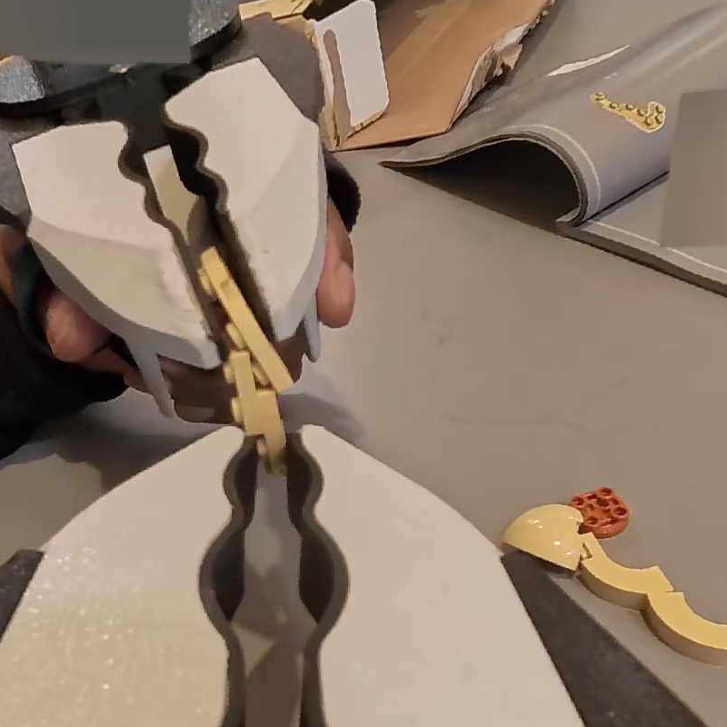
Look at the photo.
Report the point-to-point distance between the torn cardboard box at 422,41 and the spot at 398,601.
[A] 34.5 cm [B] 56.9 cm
[B] 56.9 cm
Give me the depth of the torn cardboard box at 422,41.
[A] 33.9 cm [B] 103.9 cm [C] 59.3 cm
[C] 59.3 cm
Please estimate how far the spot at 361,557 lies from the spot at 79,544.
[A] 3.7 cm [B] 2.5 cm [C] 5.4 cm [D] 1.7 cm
[A] 3.7 cm
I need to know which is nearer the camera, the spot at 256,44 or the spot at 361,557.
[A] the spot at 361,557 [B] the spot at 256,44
[A] the spot at 361,557
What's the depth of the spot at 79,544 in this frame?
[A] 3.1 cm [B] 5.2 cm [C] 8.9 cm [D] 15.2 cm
[C] 8.9 cm
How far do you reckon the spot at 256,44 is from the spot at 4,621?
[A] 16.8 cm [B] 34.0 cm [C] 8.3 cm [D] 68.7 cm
[A] 16.8 cm
